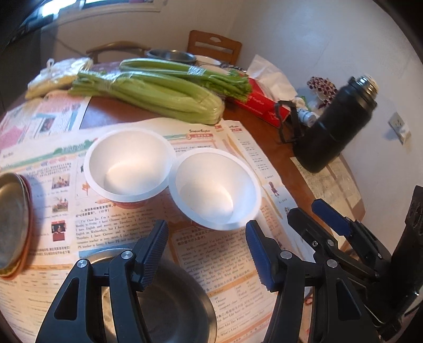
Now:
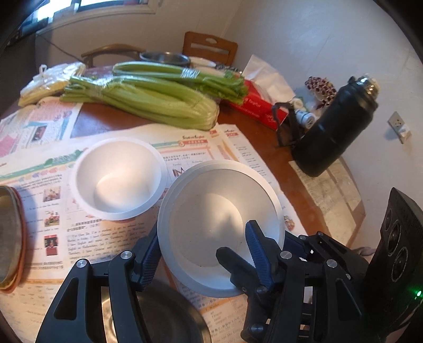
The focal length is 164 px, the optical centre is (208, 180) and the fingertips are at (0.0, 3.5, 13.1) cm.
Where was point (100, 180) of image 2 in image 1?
[111, 167]
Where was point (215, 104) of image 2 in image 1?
[220, 100]
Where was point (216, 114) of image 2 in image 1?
[222, 110]
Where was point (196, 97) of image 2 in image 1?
[203, 93]
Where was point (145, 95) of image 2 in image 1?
[153, 90]
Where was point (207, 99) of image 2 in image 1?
[213, 96]
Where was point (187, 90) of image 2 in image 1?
[194, 86]
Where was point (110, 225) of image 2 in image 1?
[120, 211]
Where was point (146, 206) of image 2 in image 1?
[155, 192]
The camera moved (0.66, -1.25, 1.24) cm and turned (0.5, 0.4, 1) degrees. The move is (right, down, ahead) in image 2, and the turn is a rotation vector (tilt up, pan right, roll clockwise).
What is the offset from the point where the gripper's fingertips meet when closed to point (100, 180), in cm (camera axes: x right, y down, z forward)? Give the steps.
Same point in image 1: (111, 167)
Lens distortion: large, but it mostly cancels out here
With the camera's turn undone = (111, 167) rotated by (-0.5, -0.4, -1) degrees = (109, 170)
Disparity in y = 170 - 180 = -10 px
Pixels from centre = 170 - 180 = -10 px
Depth = (focal length · move down - pixels from centre · move ahead) / disparity = (164 · (-1.25) - (-10) · 1.24) / (-10) = (-205 - (-12.4)) / (-10) = -192.6 / (-10) = 19.3 cm
Right of the camera ≈ -15.1 cm
Down from the camera ≈ 0.0 cm
Offset = (right, down, depth) - fingertips = (-15.1, 0.0, 19.3) - (0.0, 3.5, 13.1) = (-15.1, -3.5, 6.2) cm
If I closed now, would that point be between the fingertips? no
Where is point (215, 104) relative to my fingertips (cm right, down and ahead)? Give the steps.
Same point in image 1: (220, 100)
Lens distortion: small
With the camera's turn undone = (220, 100) rotated by (-0.5, -0.4, -1) degrees = (217, 102)
Disparity in x = 217 - 215 = 2 px, too small to triangulate
Estimated depth ≈ 28.0 cm
Right of the camera ≈ 1.2 cm
Down from the camera ≈ -14.1 cm
Offset = (right, down, depth) - fingertips = (1.2, -14.1, 28.0) - (0.0, 3.5, 13.1) = (1.2, -17.6, 14.9) cm
If I closed now, would that point be between the fingertips? no
